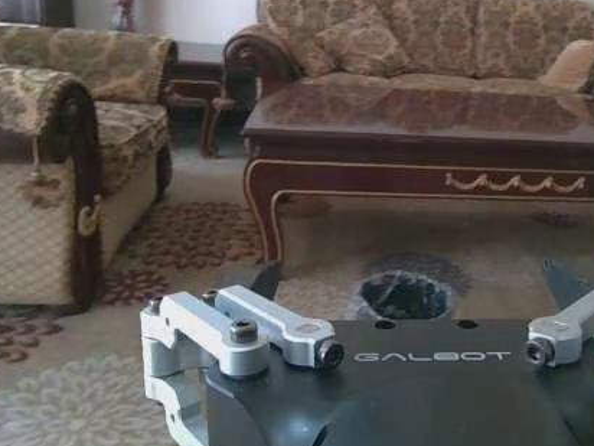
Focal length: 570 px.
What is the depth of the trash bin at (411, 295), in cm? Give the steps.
Real size ~ 21.5 cm
Edge pixels: (358, 295), (451, 295)
Apparent size = 451 - 358 = 93 px
Distance from the camera = focal length * real size / apparent size = 570 * 21.5 / 93 = 131.8 cm
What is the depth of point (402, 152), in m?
1.71
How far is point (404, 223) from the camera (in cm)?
232.9
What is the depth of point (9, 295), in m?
1.45
